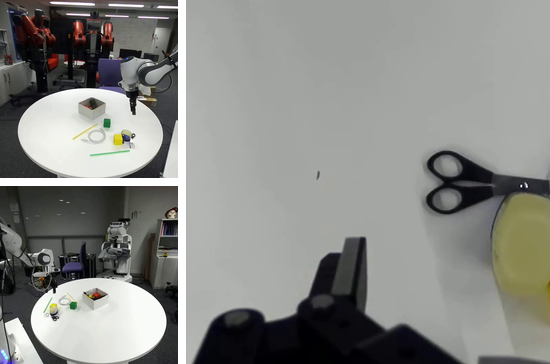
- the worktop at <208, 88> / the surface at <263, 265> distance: 165mm
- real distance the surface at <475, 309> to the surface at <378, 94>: 195mm
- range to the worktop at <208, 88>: 428mm
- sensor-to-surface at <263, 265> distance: 425mm
